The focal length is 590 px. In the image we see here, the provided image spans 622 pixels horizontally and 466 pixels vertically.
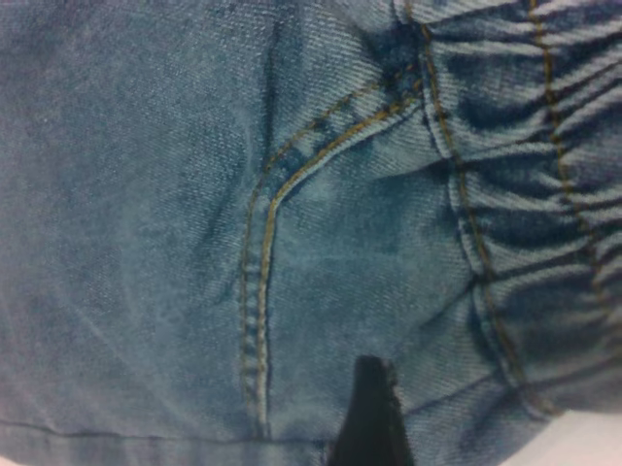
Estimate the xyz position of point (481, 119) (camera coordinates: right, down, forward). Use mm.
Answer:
(46, -31, 157)

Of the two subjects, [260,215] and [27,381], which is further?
[27,381]

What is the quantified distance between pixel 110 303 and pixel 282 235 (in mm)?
86

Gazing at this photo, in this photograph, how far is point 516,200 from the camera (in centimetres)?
15.9

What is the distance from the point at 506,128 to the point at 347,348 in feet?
0.275

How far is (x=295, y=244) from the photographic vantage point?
0.638ft

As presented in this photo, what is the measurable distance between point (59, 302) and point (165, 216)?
0.252 feet

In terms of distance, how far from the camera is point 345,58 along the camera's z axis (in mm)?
165

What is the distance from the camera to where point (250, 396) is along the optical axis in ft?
0.697

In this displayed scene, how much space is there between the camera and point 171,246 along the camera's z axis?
213 millimetres

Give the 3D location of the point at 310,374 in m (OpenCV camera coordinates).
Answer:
(0.002, 0.046, 0.198)

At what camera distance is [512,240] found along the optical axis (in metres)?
0.163

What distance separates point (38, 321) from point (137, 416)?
6.4cm

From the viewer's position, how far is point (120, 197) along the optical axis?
8.76 inches

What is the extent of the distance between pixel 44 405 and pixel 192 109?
169mm

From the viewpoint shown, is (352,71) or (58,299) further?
(58,299)

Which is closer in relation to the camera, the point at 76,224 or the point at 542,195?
the point at 542,195

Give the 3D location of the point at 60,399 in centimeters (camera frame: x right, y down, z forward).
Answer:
(-11.1, 7.3, 27.0)

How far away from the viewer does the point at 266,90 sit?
0.180 m

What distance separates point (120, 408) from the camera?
25.0 cm

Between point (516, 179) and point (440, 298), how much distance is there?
0.137ft
